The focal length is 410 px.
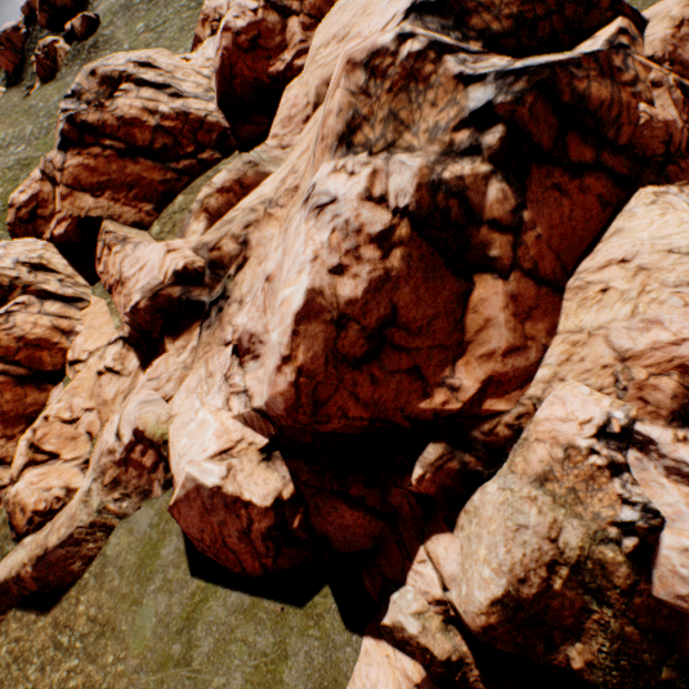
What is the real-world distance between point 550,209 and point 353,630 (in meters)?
10.9

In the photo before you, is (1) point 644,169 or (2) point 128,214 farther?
(2) point 128,214

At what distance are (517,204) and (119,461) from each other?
16.0 metres

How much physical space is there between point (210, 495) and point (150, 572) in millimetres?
4849

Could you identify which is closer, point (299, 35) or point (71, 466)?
point (71, 466)

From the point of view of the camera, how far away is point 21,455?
18599 mm

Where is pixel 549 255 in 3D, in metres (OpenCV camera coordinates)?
(4.59, -1.96, 9.32)

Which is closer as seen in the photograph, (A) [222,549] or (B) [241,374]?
(A) [222,549]

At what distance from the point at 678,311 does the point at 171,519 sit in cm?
1532

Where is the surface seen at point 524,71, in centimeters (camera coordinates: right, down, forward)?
(398, -599, 938)

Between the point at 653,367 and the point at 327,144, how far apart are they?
9.62 metres

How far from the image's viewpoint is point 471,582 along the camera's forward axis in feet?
25.8

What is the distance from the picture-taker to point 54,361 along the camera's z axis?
74.0ft

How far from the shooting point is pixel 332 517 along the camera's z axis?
10511 millimetres

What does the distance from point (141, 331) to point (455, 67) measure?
52.2 feet

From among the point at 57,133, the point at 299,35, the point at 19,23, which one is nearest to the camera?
the point at 299,35

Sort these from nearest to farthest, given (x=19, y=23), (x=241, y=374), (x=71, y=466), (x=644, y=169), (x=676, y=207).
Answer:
(x=676, y=207) → (x=644, y=169) → (x=241, y=374) → (x=71, y=466) → (x=19, y=23)

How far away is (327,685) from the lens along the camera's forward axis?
30.6ft

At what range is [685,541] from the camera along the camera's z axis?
21.0 feet

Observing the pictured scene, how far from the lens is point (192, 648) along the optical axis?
37.5 ft

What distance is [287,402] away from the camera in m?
9.27

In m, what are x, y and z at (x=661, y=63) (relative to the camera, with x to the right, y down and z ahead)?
(8.22, -7.24, 11.01)

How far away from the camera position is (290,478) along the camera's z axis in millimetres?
11080
